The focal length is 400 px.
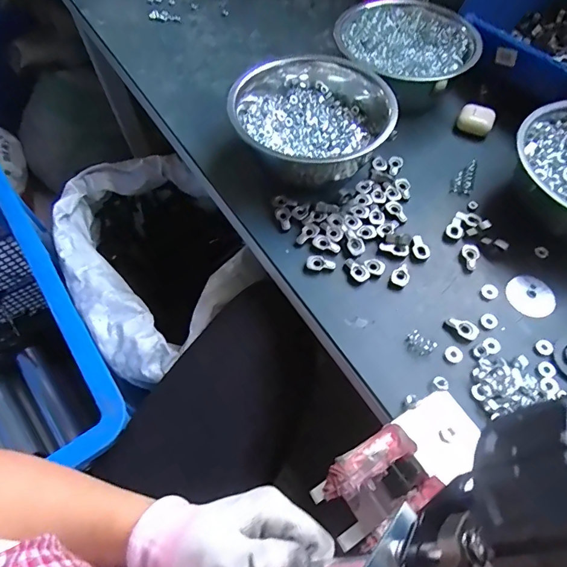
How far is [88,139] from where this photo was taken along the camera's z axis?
1.01 m

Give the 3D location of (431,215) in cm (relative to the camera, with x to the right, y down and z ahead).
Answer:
(16.9, -7.8, 46.2)

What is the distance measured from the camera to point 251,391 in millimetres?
532

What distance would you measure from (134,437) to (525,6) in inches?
30.23

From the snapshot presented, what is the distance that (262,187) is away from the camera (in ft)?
1.54

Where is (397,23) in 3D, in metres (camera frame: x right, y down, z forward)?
(0.148, -0.337, 0.525)

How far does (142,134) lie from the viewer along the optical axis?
0.70 m

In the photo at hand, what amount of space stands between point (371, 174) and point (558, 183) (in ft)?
0.62

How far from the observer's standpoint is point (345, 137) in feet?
1.54

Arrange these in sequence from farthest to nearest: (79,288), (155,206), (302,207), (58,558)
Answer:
(155,206), (79,288), (302,207), (58,558)

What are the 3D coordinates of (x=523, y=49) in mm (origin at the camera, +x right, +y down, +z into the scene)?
(296, -289, 499)

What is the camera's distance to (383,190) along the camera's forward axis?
47.0cm

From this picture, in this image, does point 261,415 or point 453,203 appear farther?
point 261,415

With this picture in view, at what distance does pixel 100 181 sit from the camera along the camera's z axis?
732 mm

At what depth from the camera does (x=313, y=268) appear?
420mm

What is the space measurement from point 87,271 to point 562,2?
805mm

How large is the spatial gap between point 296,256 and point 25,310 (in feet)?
2.66

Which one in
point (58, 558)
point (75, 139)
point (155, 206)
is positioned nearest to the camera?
point (58, 558)

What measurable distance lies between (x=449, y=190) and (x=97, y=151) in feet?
2.93

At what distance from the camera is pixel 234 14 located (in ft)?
2.08

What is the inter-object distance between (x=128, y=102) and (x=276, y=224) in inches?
15.51

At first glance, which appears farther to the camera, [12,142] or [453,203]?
[12,142]

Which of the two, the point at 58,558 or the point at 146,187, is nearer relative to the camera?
the point at 58,558
